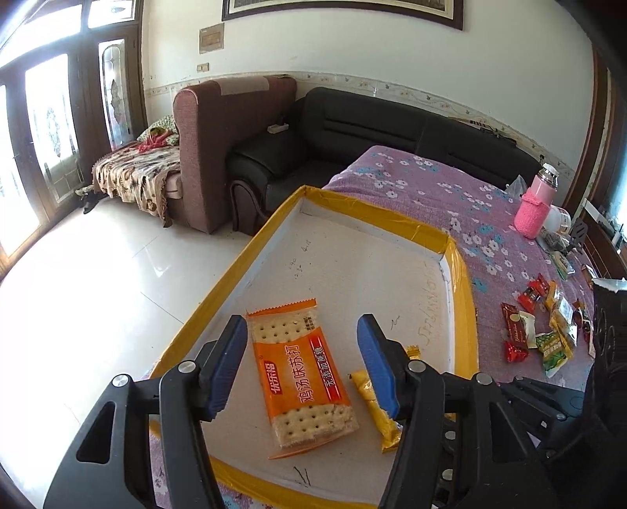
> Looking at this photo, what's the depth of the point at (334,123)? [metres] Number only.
1.381
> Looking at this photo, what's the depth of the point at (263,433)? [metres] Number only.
0.140
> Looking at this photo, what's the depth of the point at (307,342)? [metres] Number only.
0.181
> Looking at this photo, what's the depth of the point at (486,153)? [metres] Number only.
1.084
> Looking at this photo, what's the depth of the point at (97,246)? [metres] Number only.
1.331
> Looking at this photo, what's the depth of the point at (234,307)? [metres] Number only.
0.209
